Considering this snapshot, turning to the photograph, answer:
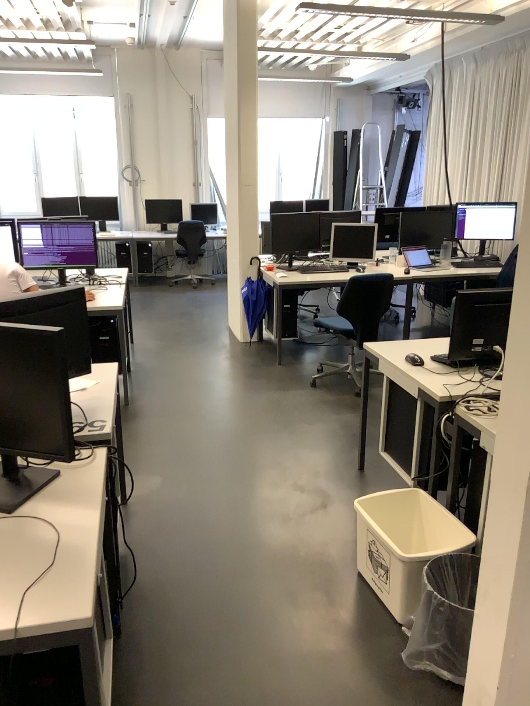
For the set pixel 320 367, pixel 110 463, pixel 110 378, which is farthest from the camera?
pixel 320 367

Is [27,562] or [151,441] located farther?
[151,441]

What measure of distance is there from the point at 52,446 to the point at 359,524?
1.33 m

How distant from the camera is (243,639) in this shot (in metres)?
2.06

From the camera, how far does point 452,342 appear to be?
2.68m

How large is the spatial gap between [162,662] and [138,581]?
0.42 meters

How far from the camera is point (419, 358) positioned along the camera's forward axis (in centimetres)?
284

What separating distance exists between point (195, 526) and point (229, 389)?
6.05 ft

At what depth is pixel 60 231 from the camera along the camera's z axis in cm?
447

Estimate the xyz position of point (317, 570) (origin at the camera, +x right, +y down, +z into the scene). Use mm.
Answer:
(220, 928, 2418)

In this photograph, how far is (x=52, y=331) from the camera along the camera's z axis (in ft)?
4.80

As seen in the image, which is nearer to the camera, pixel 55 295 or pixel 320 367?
pixel 55 295

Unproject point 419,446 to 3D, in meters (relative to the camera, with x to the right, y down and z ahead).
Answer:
(0.71, 0.47, 2.70)

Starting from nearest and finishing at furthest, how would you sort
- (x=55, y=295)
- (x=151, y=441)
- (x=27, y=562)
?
1. (x=27, y=562)
2. (x=55, y=295)
3. (x=151, y=441)

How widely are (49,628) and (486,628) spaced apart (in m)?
1.08

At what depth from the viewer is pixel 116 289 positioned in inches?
170

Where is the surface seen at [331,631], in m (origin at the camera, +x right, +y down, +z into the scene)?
(0.24, 1.02, 2.10)

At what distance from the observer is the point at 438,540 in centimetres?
222

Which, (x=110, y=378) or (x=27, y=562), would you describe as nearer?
(x=27, y=562)

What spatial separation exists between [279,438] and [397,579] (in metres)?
1.60

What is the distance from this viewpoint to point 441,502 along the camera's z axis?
2549 mm

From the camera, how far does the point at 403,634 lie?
2078 mm

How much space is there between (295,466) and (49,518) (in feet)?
6.40
